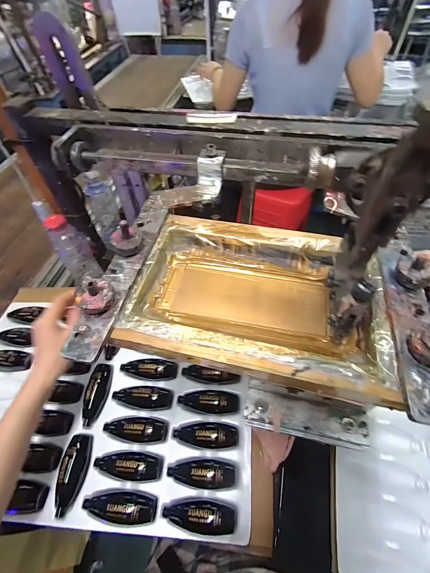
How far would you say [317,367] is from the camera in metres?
0.214

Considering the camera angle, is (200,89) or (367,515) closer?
(367,515)

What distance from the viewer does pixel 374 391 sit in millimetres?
202

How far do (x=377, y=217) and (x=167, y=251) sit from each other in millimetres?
207

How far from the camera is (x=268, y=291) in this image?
11.25 inches

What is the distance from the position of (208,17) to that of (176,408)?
1.978 meters

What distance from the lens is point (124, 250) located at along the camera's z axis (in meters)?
0.269

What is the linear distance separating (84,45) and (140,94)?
0.759 metres

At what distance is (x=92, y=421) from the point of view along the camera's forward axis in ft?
1.551

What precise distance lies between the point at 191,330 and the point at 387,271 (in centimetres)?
19.0

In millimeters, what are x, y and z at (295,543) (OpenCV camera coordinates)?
(139, 443, 474)

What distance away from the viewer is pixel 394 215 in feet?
0.550

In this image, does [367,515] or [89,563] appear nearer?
[367,515]

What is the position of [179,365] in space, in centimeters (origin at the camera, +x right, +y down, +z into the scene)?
(-6.5, 14.7, 51.4)

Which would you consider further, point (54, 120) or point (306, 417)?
point (54, 120)

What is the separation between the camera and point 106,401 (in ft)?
1.603

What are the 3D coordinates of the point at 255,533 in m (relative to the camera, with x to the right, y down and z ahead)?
(0.057, 0.352, 0.392)

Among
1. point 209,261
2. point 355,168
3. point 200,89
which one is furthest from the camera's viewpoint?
point 200,89

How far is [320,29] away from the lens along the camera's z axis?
0.854 metres

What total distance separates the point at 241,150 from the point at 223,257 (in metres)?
0.158

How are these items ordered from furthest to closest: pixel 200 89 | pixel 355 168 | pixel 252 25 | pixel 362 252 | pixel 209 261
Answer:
pixel 200 89 → pixel 252 25 → pixel 209 261 → pixel 362 252 → pixel 355 168

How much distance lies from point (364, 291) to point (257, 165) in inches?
8.57

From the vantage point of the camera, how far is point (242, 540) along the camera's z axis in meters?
0.373
